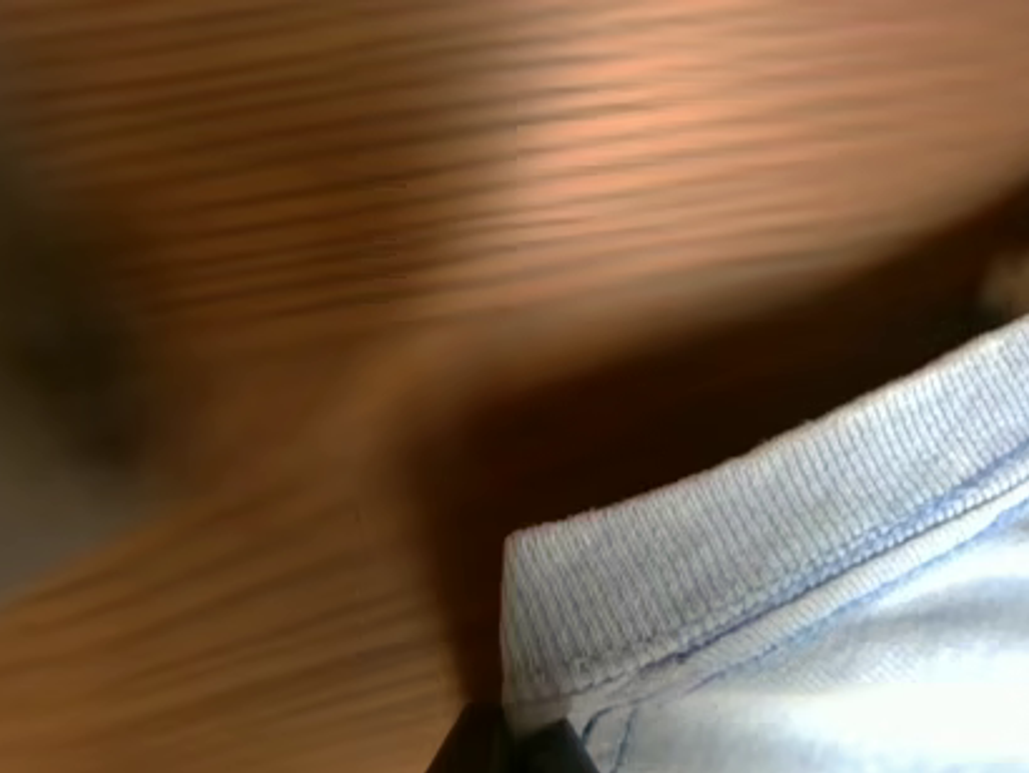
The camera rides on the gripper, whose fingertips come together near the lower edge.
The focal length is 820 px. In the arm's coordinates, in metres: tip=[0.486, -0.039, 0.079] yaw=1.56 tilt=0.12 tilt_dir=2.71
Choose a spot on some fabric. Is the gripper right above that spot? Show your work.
Fabric: at (922, 653)
Going straight down, the gripper lands at: (496, 478)
Gap right in the picture ≈ 0.097 m
Gap up in the picture ≈ -0.041 m
Picture right, in the arm's axes = (cos(yaw), sin(yaw)) = (cos(1.56), sin(1.56)) = (0.011, 1.000)
Picture up, in the arm's axes = (-sin(yaw), cos(yaw)) = (-1.000, 0.011)
Move = gap right × picture right + gap up × picture up = 0.097 × (0.011, 1.000) + (-0.041) × (-1.000, 0.011) = (0.042, 0.097) m
Target = tip + move = (0.486, -0.039) + (0.042, 0.097) = (0.528, 0.058) m
Distance to move = √(0.042² + 0.097²) = 0.106 m
Lined up (within 0.02 m)? 0.106 ≥ 0.02, so no
